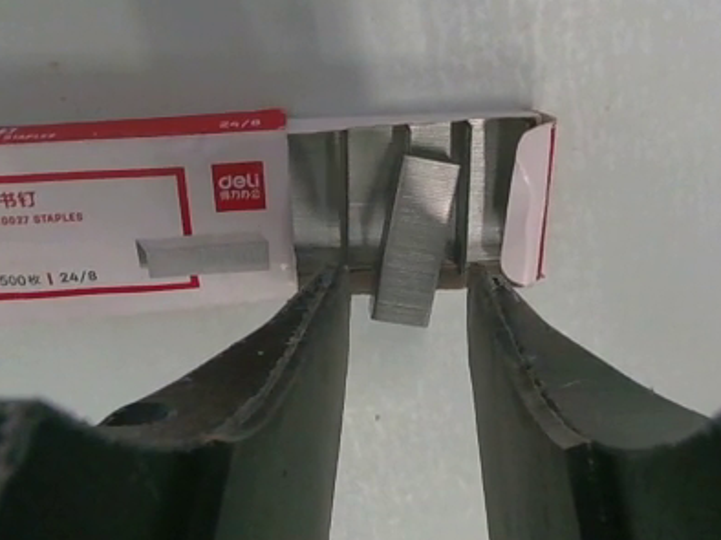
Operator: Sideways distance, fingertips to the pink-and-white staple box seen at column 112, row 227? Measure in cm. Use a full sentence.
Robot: For the fingers to line up with the pink-and-white staple box seen at column 112, row 227, the hand should shift 5.8 centimetres to the left.
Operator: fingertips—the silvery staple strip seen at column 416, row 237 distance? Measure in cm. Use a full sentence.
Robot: Measured from the fingertips, the silvery staple strip seen at column 416, row 237 is 1.0 centimetres away.
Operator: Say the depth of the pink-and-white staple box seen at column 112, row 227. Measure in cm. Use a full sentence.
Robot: Looking through the camera, the pink-and-white staple box seen at column 112, row 227 is about 14.0 centimetres away.
